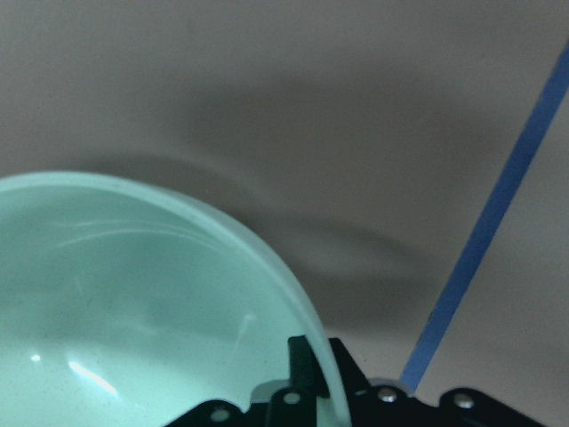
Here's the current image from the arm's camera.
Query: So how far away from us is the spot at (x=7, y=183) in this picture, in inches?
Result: The distance between the lens and the spot at (x=7, y=183) is 6.1 inches.
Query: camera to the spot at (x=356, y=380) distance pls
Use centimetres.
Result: The spot at (x=356, y=380) sits 12.1 centimetres from the camera.
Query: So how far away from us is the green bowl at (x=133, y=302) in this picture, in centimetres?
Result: The green bowl at (x=133, y=302) is at a depth of 18.4 centimetres.
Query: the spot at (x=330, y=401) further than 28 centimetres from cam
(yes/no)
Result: No
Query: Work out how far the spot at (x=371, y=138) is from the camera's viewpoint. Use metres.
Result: From the lens, the spot at (x=371, y=138) is about 0.176 metres away.
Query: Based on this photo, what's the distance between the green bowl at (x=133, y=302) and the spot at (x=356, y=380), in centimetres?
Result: The distance from the green bowl at (x=133, y=302) to the spot at (x=356, y=380) is 10.9 centimetres.
